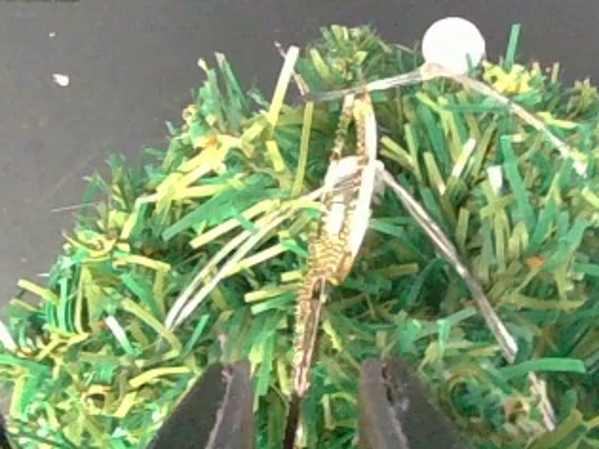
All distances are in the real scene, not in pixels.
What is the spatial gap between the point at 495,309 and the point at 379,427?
0.247 feet

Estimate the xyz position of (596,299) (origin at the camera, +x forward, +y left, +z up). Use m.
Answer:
(0.156, -0.061, -0.015)

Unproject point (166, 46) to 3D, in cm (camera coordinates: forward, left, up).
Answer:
(41.8, 7.6, 10.2)

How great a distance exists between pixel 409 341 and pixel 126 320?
0.061 metres

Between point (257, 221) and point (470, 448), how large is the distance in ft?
0.281

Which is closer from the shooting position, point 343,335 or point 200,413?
point 200,413

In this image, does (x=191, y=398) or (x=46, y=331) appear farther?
(x=46, y=331)

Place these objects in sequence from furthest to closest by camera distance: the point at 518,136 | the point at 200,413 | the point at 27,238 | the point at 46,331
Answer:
1. the point at 27,238
2. the point at 46,331
3. the point at 518,136
4. the point at 200,413

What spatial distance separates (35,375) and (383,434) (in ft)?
0.374

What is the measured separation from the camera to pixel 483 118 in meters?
0.166

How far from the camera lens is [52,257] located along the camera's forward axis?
15.68 inches

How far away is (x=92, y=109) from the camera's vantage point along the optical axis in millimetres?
410

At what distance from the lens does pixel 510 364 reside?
14.5cm

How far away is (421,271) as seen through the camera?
159 mm

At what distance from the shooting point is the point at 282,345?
0.148 m

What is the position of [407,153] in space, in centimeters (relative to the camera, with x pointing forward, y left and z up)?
(18.2, -2.6, 1.8)

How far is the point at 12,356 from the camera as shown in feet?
0.578

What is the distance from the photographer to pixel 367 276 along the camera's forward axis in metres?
0.156

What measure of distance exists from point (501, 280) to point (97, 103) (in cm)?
31.0

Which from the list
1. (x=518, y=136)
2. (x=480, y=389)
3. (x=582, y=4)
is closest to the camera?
(x=480, y=389)

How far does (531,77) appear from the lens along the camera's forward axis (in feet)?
0.537

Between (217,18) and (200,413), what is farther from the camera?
(217,18)

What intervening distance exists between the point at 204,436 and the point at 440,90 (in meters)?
0.123
